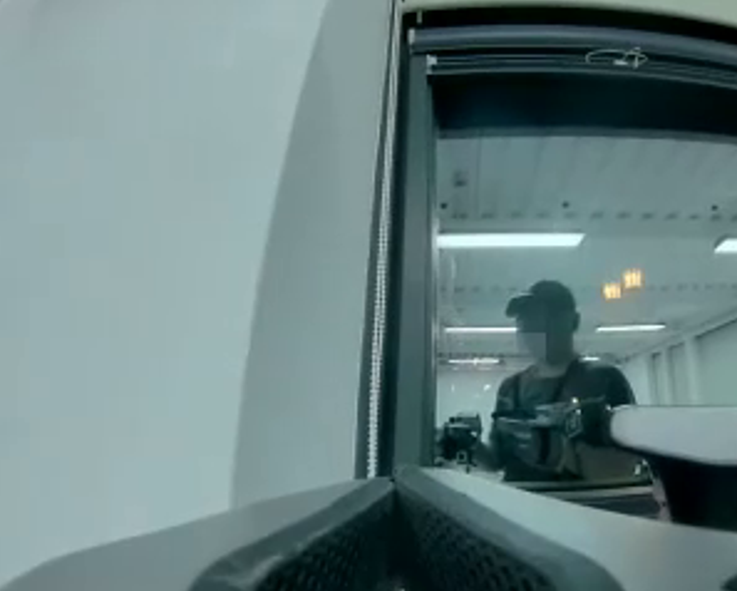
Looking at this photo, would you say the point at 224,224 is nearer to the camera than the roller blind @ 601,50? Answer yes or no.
Yes.
